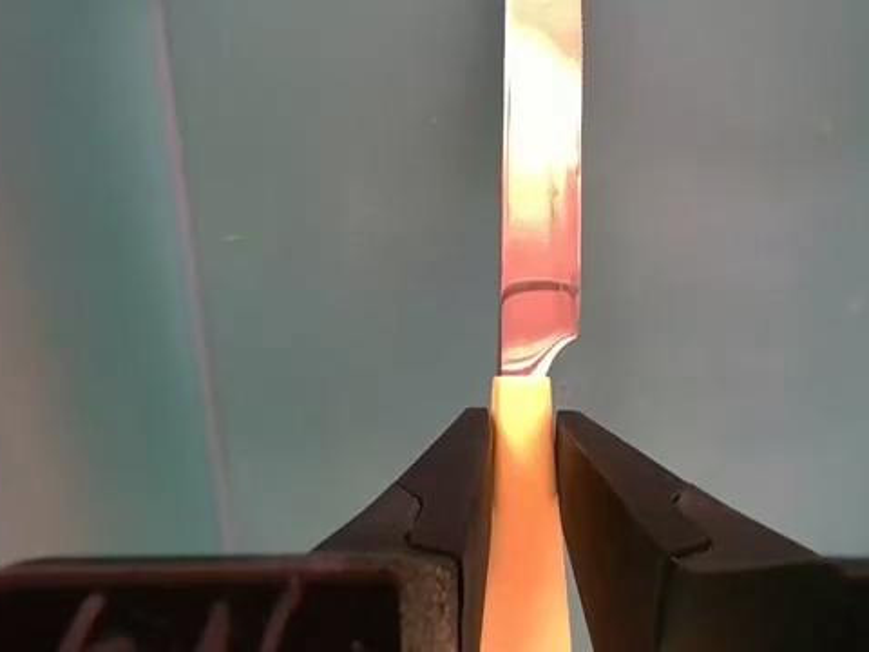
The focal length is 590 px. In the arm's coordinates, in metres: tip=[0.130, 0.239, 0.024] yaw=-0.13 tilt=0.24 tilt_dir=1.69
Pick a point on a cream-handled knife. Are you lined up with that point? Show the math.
Cream-handled knife: pixel (534, 290)
Where the gripper would land: (524, 433)
Error right in the picture ≈ 0.001 m
Error up in the picture ≈ 0.027 m
Picture right, in the arm's axes = (cos(yaw), sin(yaw)) = (cos(-0.13), sin(-0.13)) = (0.992, -0.130)
Picture up, in the arm's axes = (-sin(yaw), cos(yaw)) = (0.130, 0.992)
Move = error right · picture right + error up · picture up = 0.001 · (0.992, -0.130) + 0.027 · (0.130, 0.992) = (0.005, 0.027) m
Target = tip + move = (0.130, 0.239) + (0.005, 0.027) = (0.135, 0.266) m
Distance to move = √(0.005² + 0.027²) = 0.027 m
Lined up (within 0.02 m)? 0.027 ≥ 0.02, so no
